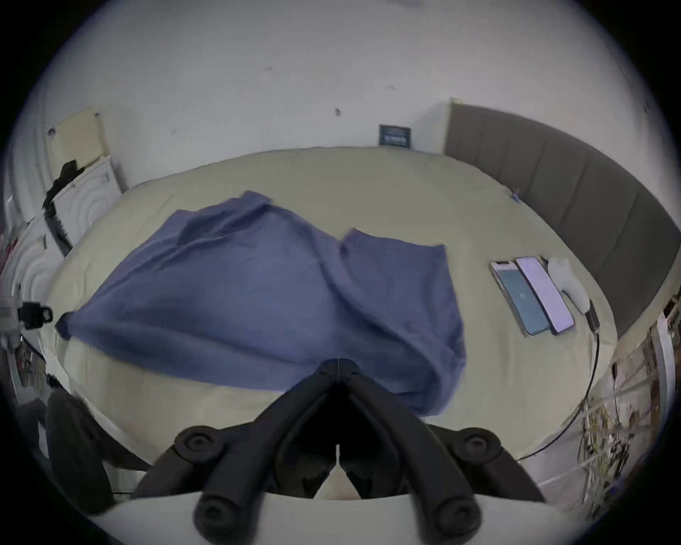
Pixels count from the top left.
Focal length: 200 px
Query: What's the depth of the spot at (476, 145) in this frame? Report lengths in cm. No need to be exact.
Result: 61 cm.
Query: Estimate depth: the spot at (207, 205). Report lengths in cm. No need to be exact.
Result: 42 cm.
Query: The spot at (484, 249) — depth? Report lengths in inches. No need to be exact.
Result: 13 in.
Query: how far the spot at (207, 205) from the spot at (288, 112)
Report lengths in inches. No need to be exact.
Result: 29 in.
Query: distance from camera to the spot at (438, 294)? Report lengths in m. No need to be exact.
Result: 0.25 m.
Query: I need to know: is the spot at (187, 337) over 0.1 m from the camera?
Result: Yes.
